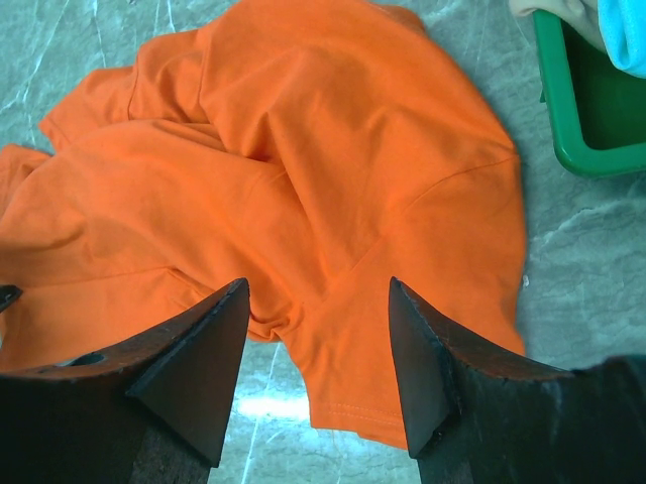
### Check whether the end effector's approach axis comes within 3.9 centimetres of the orange cloth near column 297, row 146. Reply YES or NO.
NO

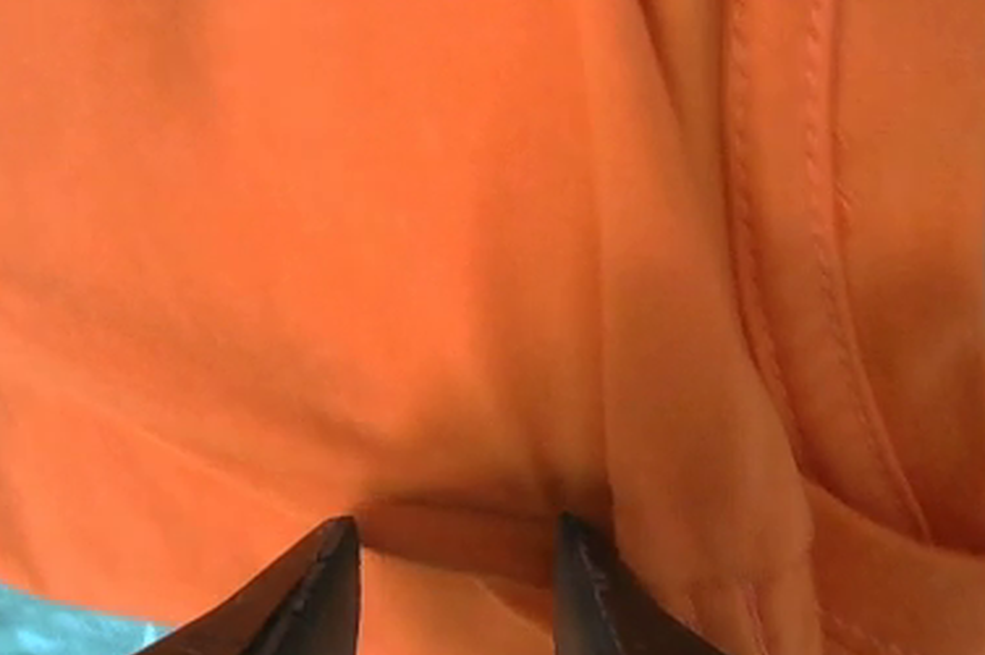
### Check whether the end effector's approach axis comes within 3 centimetres of the orange t-shirt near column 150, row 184. Reply YES or NO.
NO

